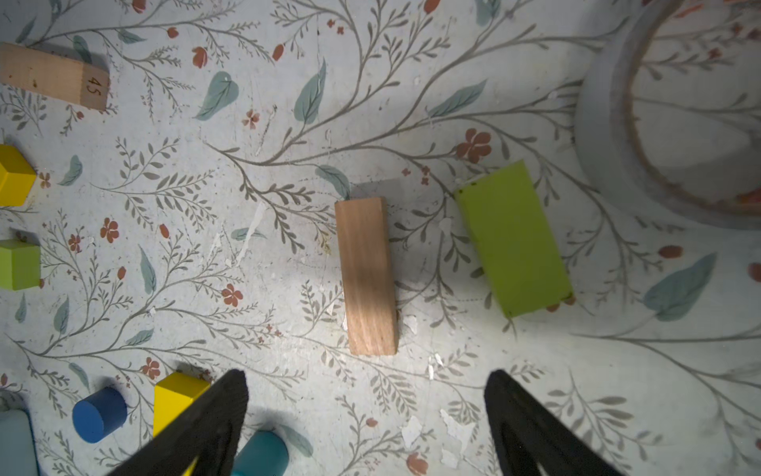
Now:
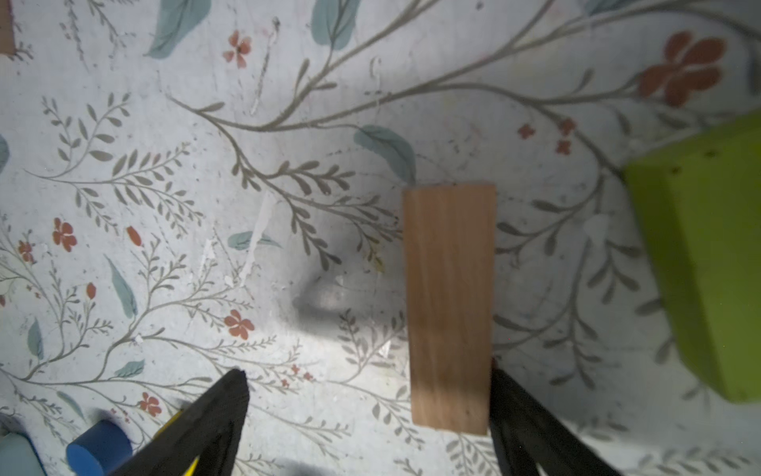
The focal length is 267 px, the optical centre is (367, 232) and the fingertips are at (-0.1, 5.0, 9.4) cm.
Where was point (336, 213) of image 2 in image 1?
[302, 216]
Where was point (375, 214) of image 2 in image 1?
[326, 217]
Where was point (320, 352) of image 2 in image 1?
[287, 313]
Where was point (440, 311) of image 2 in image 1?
[360, 271]
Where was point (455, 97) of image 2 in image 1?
[369, 152]
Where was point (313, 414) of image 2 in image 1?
[279, 364]
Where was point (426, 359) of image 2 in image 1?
[354, 304]
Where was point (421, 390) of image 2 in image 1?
[353, 326]
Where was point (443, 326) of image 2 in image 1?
[362, 280]
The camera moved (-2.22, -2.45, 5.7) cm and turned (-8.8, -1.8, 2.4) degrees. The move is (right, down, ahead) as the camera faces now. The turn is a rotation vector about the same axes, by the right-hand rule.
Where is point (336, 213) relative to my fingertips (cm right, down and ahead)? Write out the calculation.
Same point in image 1: (302, 216)
Lens distortion: small
Without the rotation = (302, 216) rotated by (8.8, 1.8, -2.4) degrees = (308, 177)
Shift in y = 177 - 213 = -36 px
Pixels from centre = 177 - 232 = -55 px
Depth = (focal length * move down - pixels from centre * move ahead) / shift = (267 * (-2.45) - (-55) * 5.7) / (-36) = (-654.15 - (-313.5)) / (-36) = -340.65 / (-36) = 9.5 cm
Right of the camera = (x - centre x) * depth / focal length = (336 - 367) * 9.5 / 267 = -1.1 cm
Down from the camera = (y - centre y) * depth / focal length = (213 - 232) * 9.5 / 267 = -0.7 cm
From the fingertips = (right, down, depth) - fingertips = (-1.1, -0.7, 9.5) - (-0.1, 5.0, 9.4) = (-1.0, -5.7, 0.1) cm
Would the fingertips close on that exact spot? no
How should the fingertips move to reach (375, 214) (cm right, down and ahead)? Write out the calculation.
Same point in image 1: (326, 217)
Lens distortion: small
Without the rotation = (326, 217) rotated by (8.8, 1.8, -2.4) degrees = (332, 177)
Shift in x = 332 - 375 = -43 px
Pixels from centre = 332 - 367 = -35 px
Depth = (focal length * move right - pixels from centre * move ahead) / shift = (267 * (-2.22) - (-35) * 5.7) / (-43) = (-592.74 - (-199.5)) / (-43) = -393.24 / (-43) = 9.1 cm
Right of the camera = (x - centre x) * depth / focal length = (375 - 367) * 9.1 / 267 = 0.3 cm
Down from the camera = (y - centre y) * depth / focal length = (214 - 232) * 9.1 / 267 = -0.6 cm
From the fingertips = (right, down, depth) - fingertips = (0.3, -0.6, 9.1) - (-0.1, 5.0, 9.4) = (0.4, -5.6, -0.3) cm
Would the fingertips close on that exact spot? no
